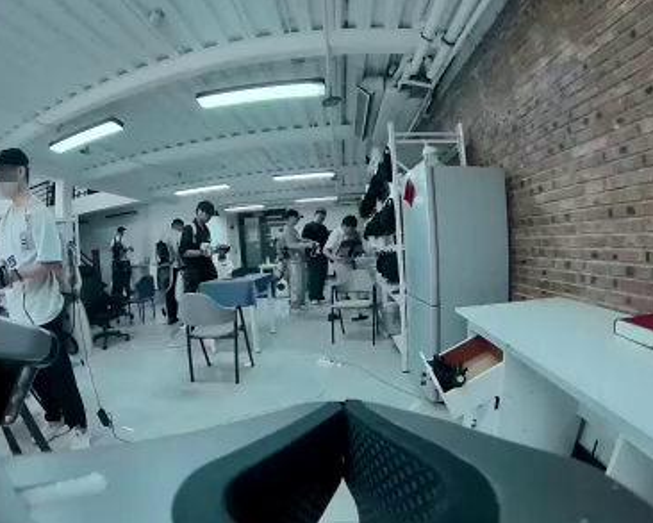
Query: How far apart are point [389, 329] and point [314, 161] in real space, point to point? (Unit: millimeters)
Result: Just about 3323mm.
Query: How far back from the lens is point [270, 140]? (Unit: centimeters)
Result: Close to 396.4cm.
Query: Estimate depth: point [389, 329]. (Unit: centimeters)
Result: The depth is 252.3cm.
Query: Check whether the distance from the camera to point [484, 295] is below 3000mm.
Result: yes
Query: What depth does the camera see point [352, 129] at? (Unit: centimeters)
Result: It's about 387.3cm away.
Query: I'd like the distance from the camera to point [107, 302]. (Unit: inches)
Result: It's about 143.7in away.
